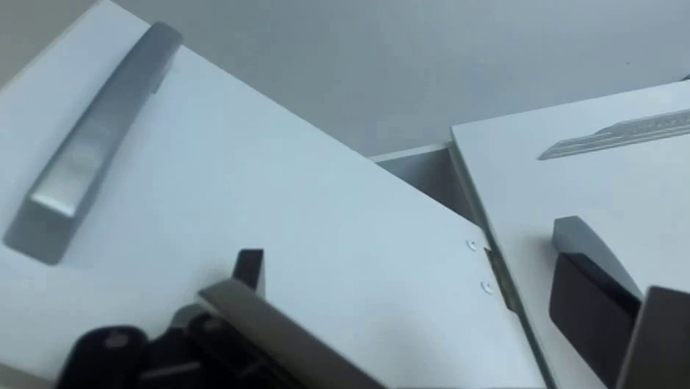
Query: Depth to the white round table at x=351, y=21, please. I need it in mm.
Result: about 423 millimeters
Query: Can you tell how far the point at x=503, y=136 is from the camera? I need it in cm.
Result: about 39.1 centimeters
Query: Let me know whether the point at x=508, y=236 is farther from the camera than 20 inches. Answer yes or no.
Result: no
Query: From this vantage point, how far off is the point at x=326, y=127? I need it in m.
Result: about 0.476 meters
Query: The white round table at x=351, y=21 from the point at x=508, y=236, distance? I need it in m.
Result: about 0.215 meters
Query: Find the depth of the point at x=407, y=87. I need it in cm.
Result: about 45.7 centimeters
